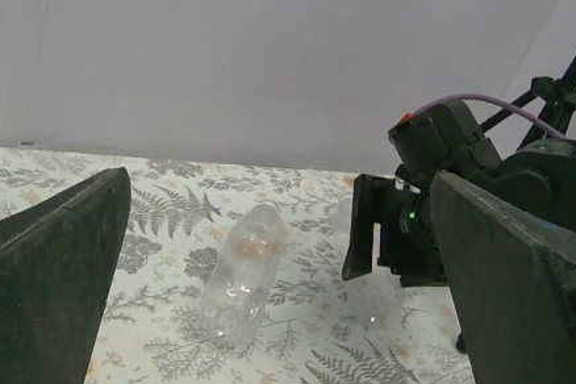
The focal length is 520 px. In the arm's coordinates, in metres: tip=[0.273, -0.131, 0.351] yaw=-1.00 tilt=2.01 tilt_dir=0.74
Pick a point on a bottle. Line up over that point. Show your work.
Bottle: at (233, 301)
Where the gripper would land: below the picture
Offset right in the picture ≈ 0.054 m
Offset up in the picture ≈ 0.295 m
Picture right, in the arm's axes = (cos(yaw), sin(yaw)) = (cos(-1.00), sin(-1.00)) = (0.540, -0.841)
Picture up, in the arm's axes = (-sin(yaw), cos(yaw)) = (0.841, 0.540)
Move = offset right × picture right + offset up × picture up = 0.054 × (0.540, -0.841) + 0.295 × (0.841, 0.540) = (0.277, 0.114) m
New position = tip + move = (0.273, -0.131) + (0.277, 0.114) = (0.550, -0.017) m
Length of the move = √(0.277² + 0.114²) = 0.300 m
Lined up to begin with (within 0.02 m)? 0.300 ≥ 0.02, so no
